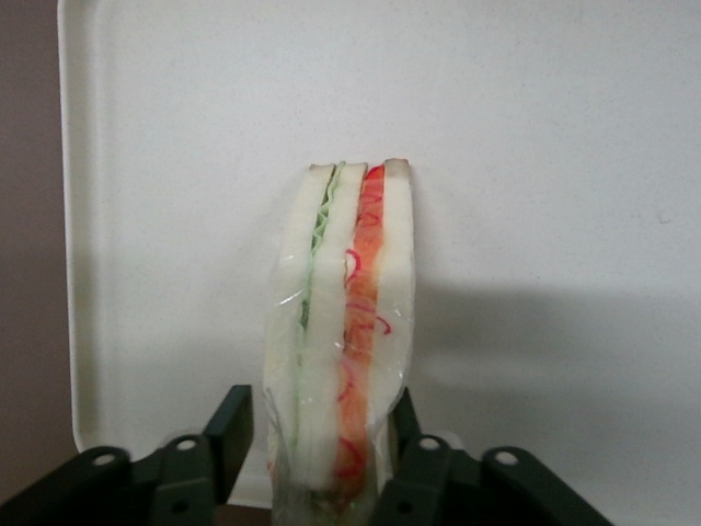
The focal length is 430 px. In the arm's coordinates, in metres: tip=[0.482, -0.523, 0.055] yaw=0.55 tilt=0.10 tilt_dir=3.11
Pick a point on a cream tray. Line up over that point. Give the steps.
Cream tray: at (548, 130)
Spot straight below the gripper: (321, 404)
Offset right in the image: about 0.098 m
Offset up in the image: about 0.110 m
Image right, in the arm's axes = (cos(yaw), sin(yaw)) = (cos(0.55), sin(0.55)) = (0.853, 0.523)
Image up, in the arm's axes = (-sin(yaw), cos(yaw)) = (-0.523, 0.853)
Move = offset right * image right + offset up * image up = 0.098 * (0.853, 0.523) + 0.110 * (-0.523, 0.853) = (0.026, 0.145) m
New position = tip + move = (0.482, -0.523) + (0.026, 0.145) = (0.508, -0.378) m
Distance to move = sqrt(0.026^2 + 0.145^2) = 0.147 m
Lined up to begin with (within 0.02 m)? 0.147 >= 0.02, so no
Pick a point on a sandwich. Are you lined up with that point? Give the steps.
Sandwich: at (341, 329)
Spot straight below the gripper: (321, 404)
Offset right in the image: about 0.010 m
Offset up in the image: about 0.036 m
Image right, in the arm's axes = (cos(yaw), sin(yaw)) = (cos(0.55), sin(0.55)) = (0.853, 0.523)
Image up, in the arm's axes = (-sin(yaw), cos(yaw)) = (-0.523, 0.853)
Move = offset right * image right + offset up * image up = 0.010 * (0.853, 0.523) + 0.036 * (-0.523, 0.853) = (-0.010, 0.036) m
New position = tip + move = (0.482, -0.523) + (-0.010, 0.036) = (0.472, -0.487) m
Distance to move = sqrt((-0.010)^2 + 0.036^2) = 0.037 m
Lined up (within 0.02 m)? 0.037 >= 0.02, so no
